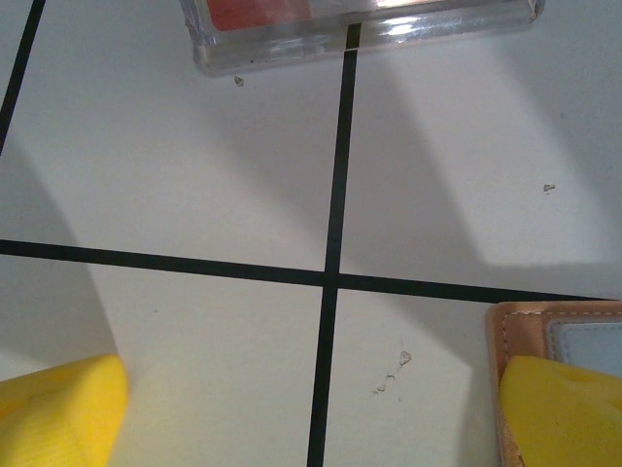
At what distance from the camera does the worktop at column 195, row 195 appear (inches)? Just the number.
4.2
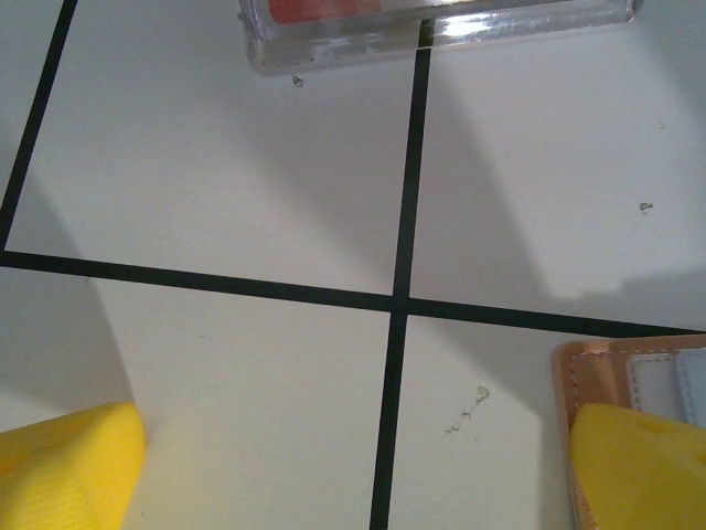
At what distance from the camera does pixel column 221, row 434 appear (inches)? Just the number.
3.8
